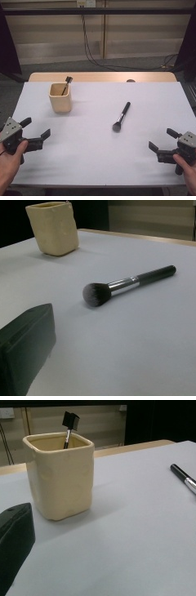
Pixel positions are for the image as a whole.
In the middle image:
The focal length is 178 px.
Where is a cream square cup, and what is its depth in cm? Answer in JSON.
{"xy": [53, 227], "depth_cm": 38.5}
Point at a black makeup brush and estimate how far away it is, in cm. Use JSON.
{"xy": [126, 285], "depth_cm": 27.4}
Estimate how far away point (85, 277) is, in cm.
33.2
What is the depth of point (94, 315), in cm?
24.0
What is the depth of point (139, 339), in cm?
20.0
